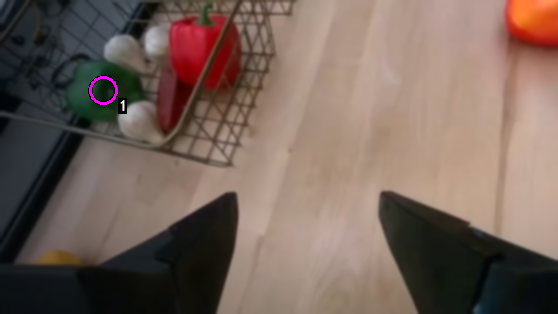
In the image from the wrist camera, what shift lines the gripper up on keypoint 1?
21.7 cm left / 2.0 cm up.
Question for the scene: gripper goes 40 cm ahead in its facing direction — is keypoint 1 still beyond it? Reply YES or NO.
NO.
